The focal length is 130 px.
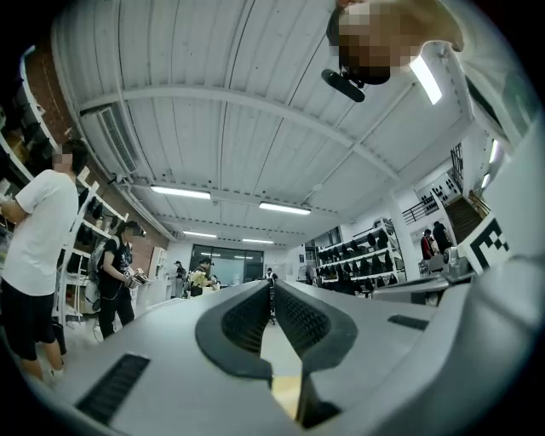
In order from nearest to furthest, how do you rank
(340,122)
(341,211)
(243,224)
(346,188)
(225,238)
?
(340,122) < (346,188) < (341,211) < (243,224) < (225,238)

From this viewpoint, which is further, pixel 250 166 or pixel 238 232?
pixel 238 232

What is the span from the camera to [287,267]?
5057mm

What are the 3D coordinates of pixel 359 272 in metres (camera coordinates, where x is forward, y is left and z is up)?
(2.300, -1.887, -1.142)

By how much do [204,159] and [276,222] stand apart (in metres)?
2.895

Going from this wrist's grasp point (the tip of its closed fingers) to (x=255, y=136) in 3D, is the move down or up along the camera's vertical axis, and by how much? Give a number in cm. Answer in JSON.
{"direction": "up", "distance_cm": 123.4}

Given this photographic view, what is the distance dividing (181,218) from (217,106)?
3.888 m

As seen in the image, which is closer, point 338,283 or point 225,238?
point 338,283

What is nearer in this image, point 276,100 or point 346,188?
point 276,100

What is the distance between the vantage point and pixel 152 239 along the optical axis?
11.766ft

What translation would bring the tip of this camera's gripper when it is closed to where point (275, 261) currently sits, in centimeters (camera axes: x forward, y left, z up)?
(495.9, -18.0, -168.0)

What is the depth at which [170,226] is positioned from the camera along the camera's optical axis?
167.48 inches

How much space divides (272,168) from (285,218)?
2.059 m

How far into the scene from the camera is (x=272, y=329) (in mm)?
2225

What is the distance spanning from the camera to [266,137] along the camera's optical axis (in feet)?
5.534

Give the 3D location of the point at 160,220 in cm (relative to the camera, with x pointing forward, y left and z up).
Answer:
(363.8, 379.2, -8.9)

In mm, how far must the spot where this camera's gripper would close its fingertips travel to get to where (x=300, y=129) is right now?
1990

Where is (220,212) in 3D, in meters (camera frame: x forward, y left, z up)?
(3.621, 1.457, 0.173)

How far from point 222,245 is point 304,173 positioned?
4157mm

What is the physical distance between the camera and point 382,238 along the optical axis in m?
1.927

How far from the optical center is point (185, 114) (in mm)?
1244

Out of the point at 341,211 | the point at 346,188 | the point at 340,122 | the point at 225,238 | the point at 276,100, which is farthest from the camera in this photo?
the point at 225,238

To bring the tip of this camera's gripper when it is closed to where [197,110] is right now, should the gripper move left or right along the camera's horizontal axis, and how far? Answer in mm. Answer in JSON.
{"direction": "left", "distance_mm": 944}

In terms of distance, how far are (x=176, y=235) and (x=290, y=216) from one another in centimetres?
458.4

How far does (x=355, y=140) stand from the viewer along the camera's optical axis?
1554 millimetres

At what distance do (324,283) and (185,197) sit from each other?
4228 mm

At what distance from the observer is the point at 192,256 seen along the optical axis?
4484mm
